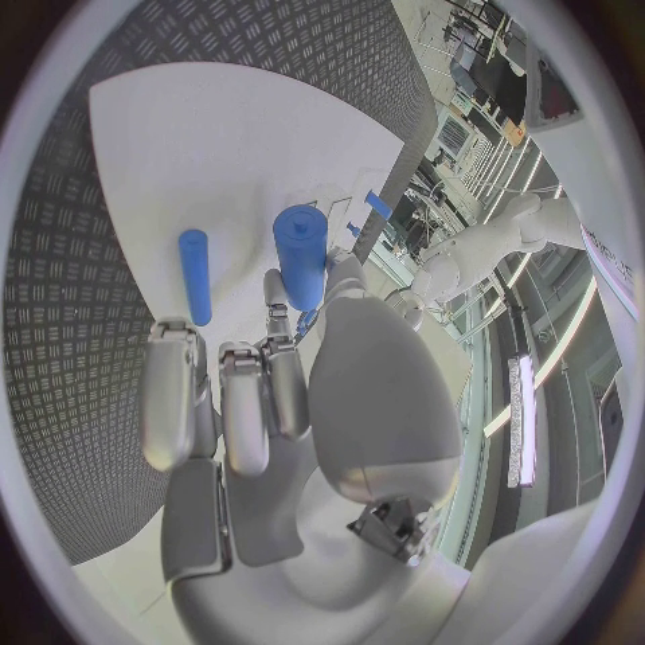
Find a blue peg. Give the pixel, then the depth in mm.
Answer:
(196, 276), 78 mm

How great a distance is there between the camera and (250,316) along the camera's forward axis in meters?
0.19

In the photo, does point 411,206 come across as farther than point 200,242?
Yes

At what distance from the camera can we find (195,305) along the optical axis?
0.09 meters

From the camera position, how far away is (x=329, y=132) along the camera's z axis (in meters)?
0.11

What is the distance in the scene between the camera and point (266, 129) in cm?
7.5

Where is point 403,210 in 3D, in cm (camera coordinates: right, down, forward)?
(86.9, -89.0, 154.4)

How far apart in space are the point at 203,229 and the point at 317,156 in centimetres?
9.7

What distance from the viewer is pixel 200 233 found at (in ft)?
0.24

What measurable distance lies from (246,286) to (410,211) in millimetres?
1881

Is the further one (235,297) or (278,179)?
(235,297)

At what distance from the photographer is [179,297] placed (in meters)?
0.10

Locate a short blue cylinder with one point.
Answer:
(301, 257)

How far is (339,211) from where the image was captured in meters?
0.17

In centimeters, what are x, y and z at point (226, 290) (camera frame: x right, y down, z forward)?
(-7.1, -2.0, 13.2)

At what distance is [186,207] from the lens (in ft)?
0.22

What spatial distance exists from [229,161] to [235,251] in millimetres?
53

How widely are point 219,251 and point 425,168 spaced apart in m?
0.84

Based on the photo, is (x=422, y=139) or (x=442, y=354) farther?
(x=442, y=354)
